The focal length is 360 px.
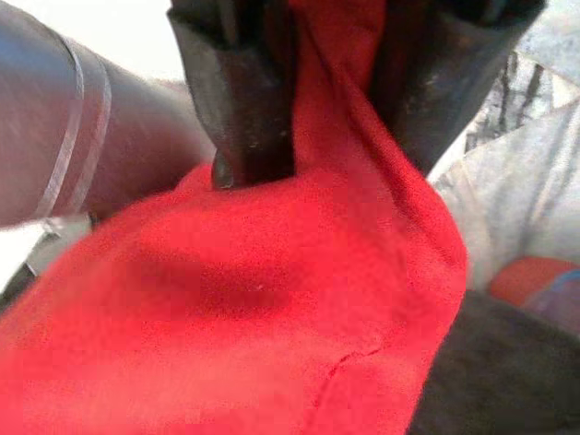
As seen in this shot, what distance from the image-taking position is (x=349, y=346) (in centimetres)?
5.6

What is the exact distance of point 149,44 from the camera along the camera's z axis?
0.602 meters

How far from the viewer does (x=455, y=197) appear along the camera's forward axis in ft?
2.330

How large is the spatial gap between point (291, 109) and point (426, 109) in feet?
0.066

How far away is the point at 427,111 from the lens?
54mm

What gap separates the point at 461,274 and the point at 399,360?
0.060 feet

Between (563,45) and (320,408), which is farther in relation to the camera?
(563,45)

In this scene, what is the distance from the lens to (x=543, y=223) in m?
0.740

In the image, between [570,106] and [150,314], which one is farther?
[570,106]

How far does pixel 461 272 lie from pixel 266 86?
0.045 m

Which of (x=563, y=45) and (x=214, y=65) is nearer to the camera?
(x=214, y=65)

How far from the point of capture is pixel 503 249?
744mm

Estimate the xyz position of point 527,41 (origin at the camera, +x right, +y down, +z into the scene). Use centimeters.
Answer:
(43.6, -32.4, 66.3)

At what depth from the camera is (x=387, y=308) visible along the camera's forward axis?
5.8 cm

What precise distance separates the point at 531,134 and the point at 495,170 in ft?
0.314

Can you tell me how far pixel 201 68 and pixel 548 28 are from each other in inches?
33.32

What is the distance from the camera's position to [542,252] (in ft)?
2.473

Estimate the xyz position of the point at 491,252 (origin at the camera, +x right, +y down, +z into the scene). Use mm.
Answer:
(413, 73, 744)

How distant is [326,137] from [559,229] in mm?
883

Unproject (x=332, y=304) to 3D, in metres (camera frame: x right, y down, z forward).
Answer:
(0.006, 0.013, 0.056)

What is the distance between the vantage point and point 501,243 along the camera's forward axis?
741 millimetres
